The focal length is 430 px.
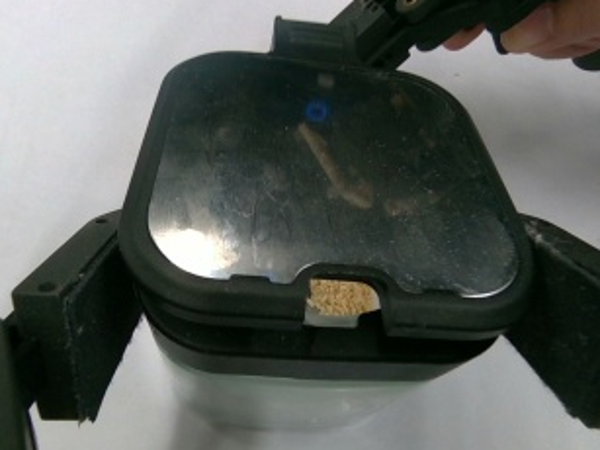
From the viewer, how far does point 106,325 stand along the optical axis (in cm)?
7.7

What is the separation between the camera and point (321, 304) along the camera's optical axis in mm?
66

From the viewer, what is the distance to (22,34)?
0.744 ft

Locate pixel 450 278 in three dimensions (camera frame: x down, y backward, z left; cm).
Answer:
(0.9, -7.1, -2.4)

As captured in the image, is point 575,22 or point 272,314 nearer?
point 272,314

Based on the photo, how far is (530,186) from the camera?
0.224 m

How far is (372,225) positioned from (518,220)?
29mm

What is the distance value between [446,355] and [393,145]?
40 mm

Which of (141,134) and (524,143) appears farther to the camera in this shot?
(524,143)

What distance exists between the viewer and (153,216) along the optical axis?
0.069 m

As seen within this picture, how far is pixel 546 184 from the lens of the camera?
227 mm

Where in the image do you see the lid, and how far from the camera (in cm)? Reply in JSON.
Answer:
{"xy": [325, 186], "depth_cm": 7.7}

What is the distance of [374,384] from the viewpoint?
3.33 inches

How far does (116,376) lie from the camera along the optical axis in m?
0.142

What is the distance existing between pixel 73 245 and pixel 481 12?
139 millimetres

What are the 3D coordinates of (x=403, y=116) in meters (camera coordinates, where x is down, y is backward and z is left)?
(-0.023, -0.092, -0.022)

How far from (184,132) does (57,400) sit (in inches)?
2.05

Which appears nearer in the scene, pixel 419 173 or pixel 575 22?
pixel 419 173
